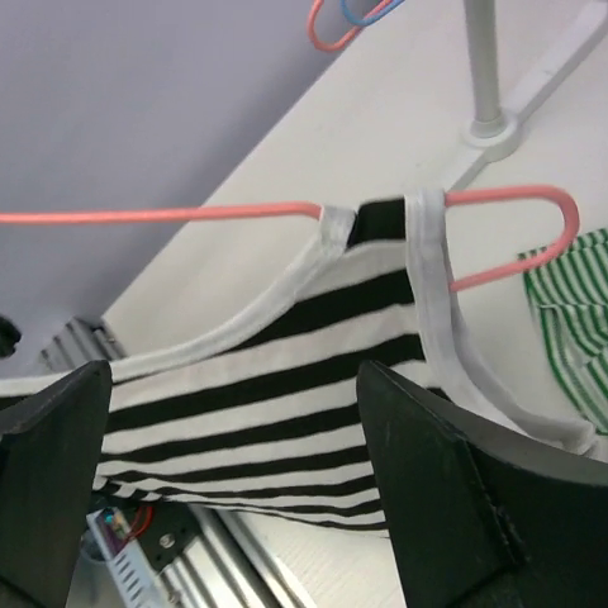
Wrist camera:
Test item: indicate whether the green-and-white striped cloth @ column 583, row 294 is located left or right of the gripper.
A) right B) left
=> A)
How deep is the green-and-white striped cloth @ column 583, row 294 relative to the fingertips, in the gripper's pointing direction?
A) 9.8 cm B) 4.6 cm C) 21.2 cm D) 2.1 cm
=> C)
